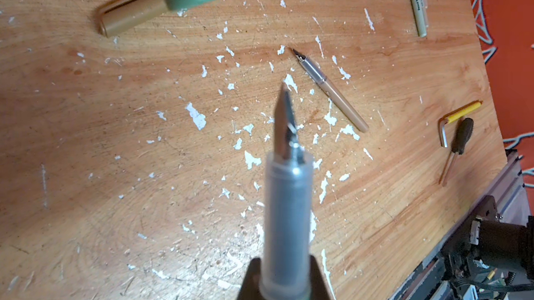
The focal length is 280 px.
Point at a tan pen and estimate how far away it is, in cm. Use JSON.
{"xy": [307, 63], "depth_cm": 27.2}
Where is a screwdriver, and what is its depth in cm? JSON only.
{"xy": [465, 125], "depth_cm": 46.1}
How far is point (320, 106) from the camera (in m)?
0.286
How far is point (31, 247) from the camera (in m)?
0.148
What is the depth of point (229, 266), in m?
0.209
